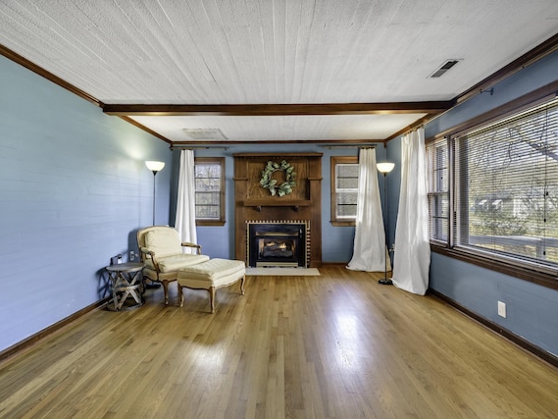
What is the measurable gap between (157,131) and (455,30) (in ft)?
14.2

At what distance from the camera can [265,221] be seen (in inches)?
211

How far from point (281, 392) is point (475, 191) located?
288 cm

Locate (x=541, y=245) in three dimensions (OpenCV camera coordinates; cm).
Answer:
(222, 31, 229)

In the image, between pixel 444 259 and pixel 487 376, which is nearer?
pixel 487 376

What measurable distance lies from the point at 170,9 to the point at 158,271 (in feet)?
9.39

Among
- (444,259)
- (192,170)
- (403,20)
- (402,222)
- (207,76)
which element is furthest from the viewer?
(192,170)

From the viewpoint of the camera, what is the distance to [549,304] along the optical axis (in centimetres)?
214

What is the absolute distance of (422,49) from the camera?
7.29 ft

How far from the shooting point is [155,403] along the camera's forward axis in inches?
65.7

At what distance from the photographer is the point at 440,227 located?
3.73 metres

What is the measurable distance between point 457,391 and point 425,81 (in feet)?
8.98

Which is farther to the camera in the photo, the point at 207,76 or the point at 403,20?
the point at 207,76

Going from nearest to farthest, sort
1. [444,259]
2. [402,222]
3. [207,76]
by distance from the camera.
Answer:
[207,76] < [444,259] < [402,222]

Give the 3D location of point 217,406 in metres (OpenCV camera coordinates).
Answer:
(-0.38, 1.21, 1.65)

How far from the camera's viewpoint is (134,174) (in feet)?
13.2

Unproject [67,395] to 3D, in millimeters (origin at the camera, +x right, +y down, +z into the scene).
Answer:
(-1382, 1216, 1744)

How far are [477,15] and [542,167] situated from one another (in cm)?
136

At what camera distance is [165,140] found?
5.13 meters

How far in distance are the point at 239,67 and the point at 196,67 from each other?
40cm

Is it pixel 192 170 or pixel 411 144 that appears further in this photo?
pixel 192 170

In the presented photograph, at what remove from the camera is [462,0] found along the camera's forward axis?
169 cm

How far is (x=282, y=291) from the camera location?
388cm
